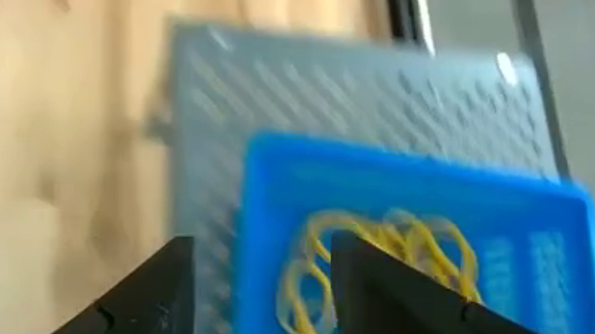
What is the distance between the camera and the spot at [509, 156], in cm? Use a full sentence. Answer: Looking through the camera, the spot at [509, 156] is about 30.6 cm away.
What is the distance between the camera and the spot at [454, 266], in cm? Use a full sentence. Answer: Relative to the camera, the spot at [454, 266] sits at a depth of 26.9 cm.
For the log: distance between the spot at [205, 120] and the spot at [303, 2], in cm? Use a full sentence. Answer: The estimated distance from the spot at [303, 2] to the spot at [205, 120] is 24.4 cm.
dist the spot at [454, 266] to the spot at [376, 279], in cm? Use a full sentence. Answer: The vector from the spot at [454, 266] to the spot at [376, 279] has a length of 19.7 cm.
